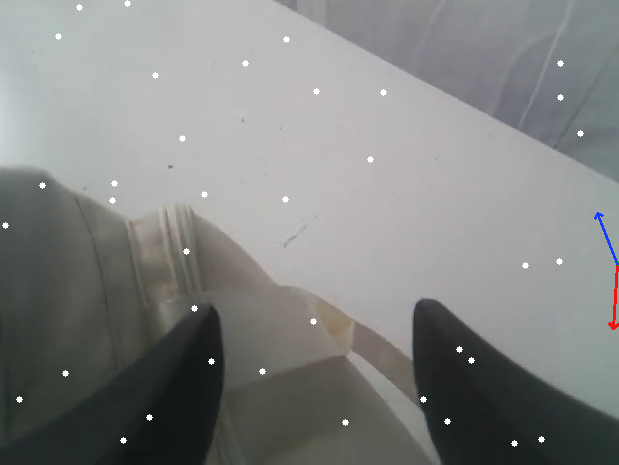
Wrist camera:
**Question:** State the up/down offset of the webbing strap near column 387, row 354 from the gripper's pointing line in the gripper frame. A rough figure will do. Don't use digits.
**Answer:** down by five inches

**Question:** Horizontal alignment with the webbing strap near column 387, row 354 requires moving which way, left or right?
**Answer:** right

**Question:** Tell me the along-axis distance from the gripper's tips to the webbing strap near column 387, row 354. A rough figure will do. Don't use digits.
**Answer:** seven inches

